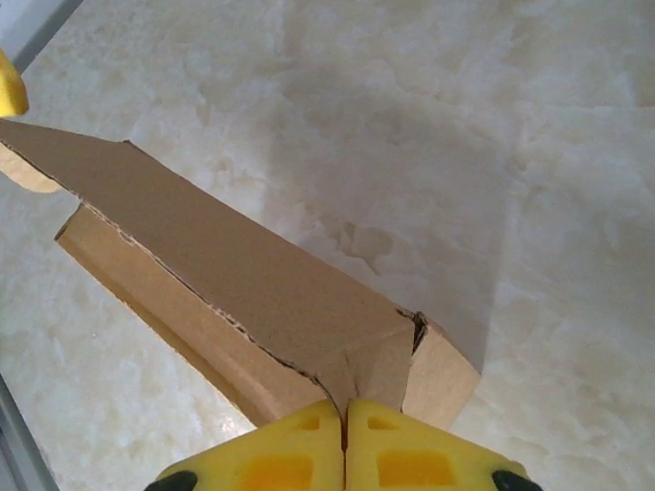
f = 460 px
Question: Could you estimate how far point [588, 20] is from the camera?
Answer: 0.293 meters

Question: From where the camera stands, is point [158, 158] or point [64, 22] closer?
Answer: Point [158, 158]

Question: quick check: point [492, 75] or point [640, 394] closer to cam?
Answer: Point [640, 394]

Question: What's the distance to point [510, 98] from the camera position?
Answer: 0.296 meters

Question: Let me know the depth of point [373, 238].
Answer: 0.302 meters

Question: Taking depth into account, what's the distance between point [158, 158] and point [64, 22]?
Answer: 0.328 meters

